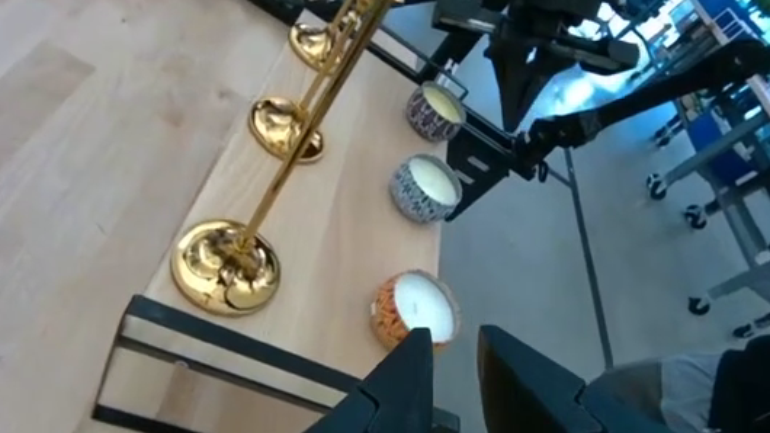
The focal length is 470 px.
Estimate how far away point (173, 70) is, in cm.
54.8
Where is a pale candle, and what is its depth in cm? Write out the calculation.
Location: (422, 301)
Edges: (402, 275), (446, 340)
Apparent size = √((446 − 402)² + (340 − 275)²) = 78 px
Real size ≈ 5.6 cm
Depth = focal length × real size ÷ apparent size = 470 × 5.6 ÷ 78 = 33.7 cm
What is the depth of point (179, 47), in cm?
57.1
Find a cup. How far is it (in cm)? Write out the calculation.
Location: (424, 180)
Edges: (401, 165), (449, 213)
Apparent size = √((449 − 401)² + (213 − 165)²) = 68 px
Real size ≈ 6.0 cm
Depth = focal length × real size ÷ apparent size = 470 × 6.0 ÷ 68 = 41.5 cm
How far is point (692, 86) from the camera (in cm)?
85.1
